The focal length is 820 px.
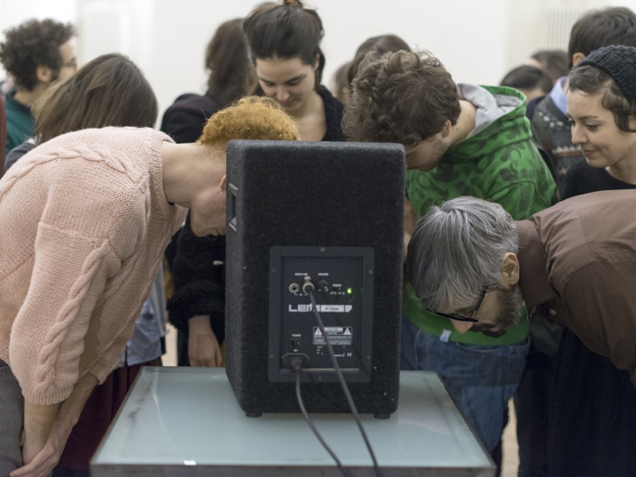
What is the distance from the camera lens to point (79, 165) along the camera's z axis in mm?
1152

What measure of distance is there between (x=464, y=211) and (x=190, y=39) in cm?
439

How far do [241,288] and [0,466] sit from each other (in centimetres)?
60

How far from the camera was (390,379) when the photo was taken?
3.50ft

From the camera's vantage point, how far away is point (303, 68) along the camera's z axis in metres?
1.86

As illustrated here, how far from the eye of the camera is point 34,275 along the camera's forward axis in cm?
113

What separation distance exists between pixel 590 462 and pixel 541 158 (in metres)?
0.63

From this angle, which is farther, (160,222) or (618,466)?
(618,466)

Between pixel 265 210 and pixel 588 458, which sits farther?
pixel 588 458

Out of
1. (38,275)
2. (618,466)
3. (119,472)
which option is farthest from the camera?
(618,466)

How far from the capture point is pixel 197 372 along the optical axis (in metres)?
1.27

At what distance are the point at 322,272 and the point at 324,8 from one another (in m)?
4.51

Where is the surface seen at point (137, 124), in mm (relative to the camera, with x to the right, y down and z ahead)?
(-390, -246, 1761)

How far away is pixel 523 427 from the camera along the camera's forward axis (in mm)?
1838

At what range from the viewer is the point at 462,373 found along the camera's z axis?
1603 millimetres

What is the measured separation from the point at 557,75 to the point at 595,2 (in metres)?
1.89

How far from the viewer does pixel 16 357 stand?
117cm

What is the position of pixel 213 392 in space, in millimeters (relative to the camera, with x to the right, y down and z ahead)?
(-151, 222, 1175)

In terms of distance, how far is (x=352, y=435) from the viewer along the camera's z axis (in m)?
1.02

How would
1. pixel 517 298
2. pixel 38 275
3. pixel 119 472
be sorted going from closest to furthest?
pixel 119 472 → pixel 38 275 → pixel 517 298

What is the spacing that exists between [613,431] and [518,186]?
1.79ft

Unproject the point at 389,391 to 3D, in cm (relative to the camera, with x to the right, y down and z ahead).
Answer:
(9, 20, 107)

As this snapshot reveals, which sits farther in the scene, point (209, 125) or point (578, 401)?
point (578, 401)
